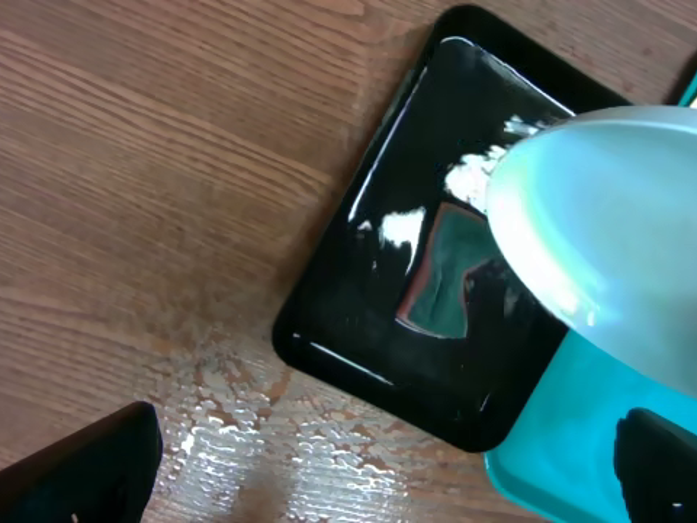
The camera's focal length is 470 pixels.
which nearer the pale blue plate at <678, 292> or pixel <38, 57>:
The pale blue plate at <678, 292>.
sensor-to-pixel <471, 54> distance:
33.7 cm.
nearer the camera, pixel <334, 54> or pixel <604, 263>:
Pixel <604, 263>.
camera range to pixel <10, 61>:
34.4 cm.
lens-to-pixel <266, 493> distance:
38.0 cm.
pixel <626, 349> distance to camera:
24.7 cm.
